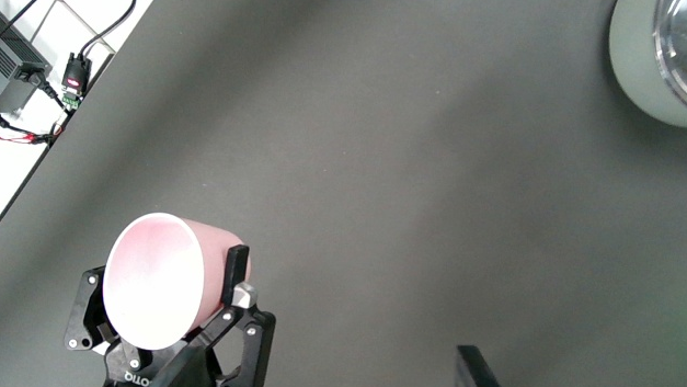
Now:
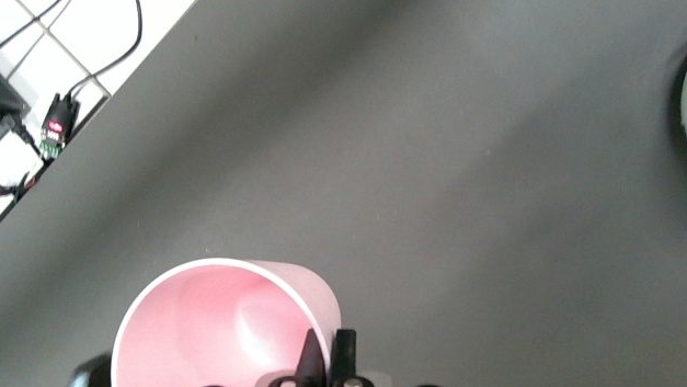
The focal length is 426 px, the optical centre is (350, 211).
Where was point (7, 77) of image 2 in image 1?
[30, 40]
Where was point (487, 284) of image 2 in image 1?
[439, 209]
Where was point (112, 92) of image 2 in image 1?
[116, 50]
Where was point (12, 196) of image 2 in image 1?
[45, 143]
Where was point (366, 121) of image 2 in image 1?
[330, 67]
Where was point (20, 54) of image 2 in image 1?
[38, 19]
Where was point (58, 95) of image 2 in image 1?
[72, 55]
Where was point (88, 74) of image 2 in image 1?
[95, 34]
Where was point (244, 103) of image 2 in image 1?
[226, 55]
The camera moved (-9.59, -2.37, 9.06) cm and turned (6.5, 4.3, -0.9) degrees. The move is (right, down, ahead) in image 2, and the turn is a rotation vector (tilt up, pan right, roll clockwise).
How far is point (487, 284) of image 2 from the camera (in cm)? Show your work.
Same point in image 1: (439, 209)
Lens distortion: small
Without the rotation = (439, 209) rotated by (-6.5, -4.3, 0.9) degrees = (406, 258)
Disparity in x = 406 - 487 = -81 px
Pixels from centre = 406 - 350 = 56 px
Depth = (focal length * move right - pixels from centre * move ahead) / disparity = (426 * (-9.59) - 56 * 9.06) / (-81) = (-4085.34 - 507.36) / (-81) = -4592.7 / (-81) = 56.7 cm
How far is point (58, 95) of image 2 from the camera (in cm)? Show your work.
Same point in image 1: (72, 55)
Lens distortion: small
Without the rotation = (72, 55) rotated by (-6.5, -4.3, 0.9) degrees = (37, 97)
Disparity in x = 37 - 58 = -21 px
Pixels from centre = 37 - 350 = -313 px
Depth = (focal length * move right - pixels from centre * move ahead) / disparity = (426 * (-9.59) - (-313) * 9.06) / (-21) = (-4085.34 - (-2835.78)) / (-21) = -1249.56 / (-21) = 59.5 cm
